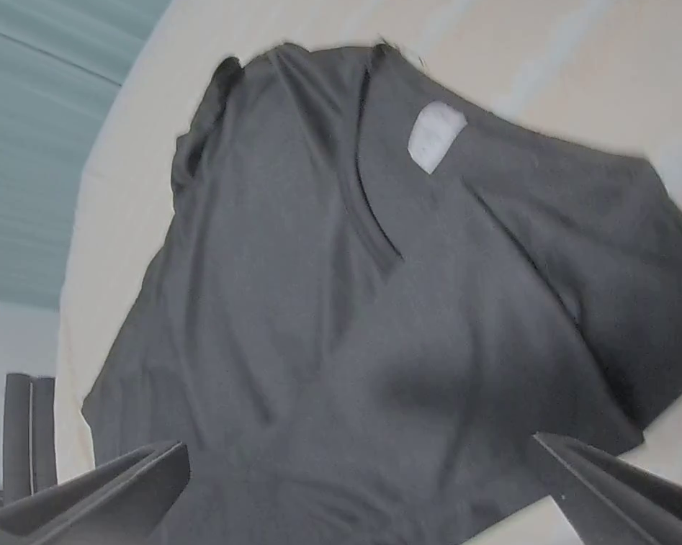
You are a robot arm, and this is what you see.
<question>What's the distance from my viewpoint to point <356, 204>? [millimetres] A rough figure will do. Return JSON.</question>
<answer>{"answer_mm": 198}</answer>
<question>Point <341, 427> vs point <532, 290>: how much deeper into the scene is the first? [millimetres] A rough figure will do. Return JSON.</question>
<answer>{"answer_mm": 40}</answer>
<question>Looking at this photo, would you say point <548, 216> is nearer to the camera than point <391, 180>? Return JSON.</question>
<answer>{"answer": true}</answer>
